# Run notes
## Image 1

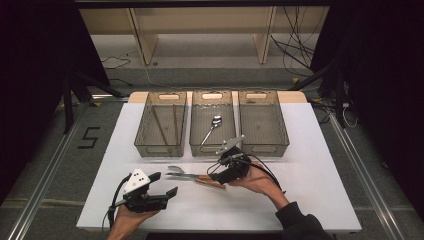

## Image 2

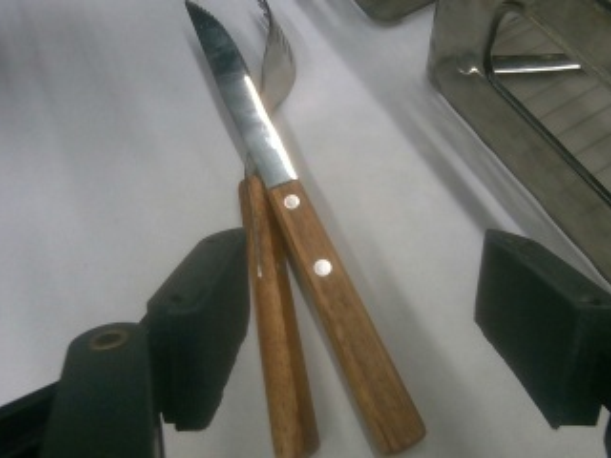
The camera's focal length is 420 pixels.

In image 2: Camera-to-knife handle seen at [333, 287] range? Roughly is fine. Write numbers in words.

fourteen centimetres

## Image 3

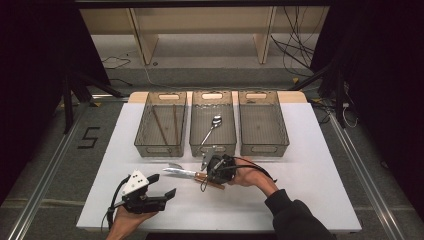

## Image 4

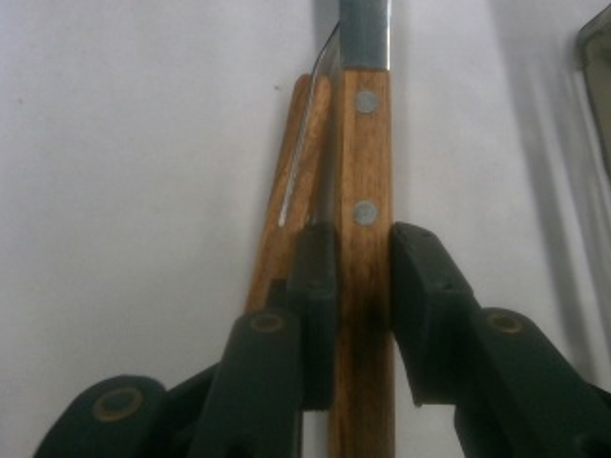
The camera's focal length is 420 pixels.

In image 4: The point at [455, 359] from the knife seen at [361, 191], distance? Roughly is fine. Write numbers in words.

four centimetres

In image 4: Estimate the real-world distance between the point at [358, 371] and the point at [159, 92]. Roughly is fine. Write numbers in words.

nine centimetres

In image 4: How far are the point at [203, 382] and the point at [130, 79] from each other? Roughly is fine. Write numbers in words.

nine centimetres

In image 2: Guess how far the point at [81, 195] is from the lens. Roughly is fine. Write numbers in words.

eighteen centimetres

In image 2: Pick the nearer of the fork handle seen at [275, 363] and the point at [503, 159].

the fork handle seen at [275, 363]

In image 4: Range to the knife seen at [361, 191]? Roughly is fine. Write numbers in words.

nine centimetres

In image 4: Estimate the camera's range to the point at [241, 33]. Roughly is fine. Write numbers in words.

twelve centimetres

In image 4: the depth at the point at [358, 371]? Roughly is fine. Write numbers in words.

eight centimetres

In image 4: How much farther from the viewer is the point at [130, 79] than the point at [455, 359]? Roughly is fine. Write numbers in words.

five centimetres

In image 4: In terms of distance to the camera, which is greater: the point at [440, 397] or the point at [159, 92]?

the point at [159, 92]

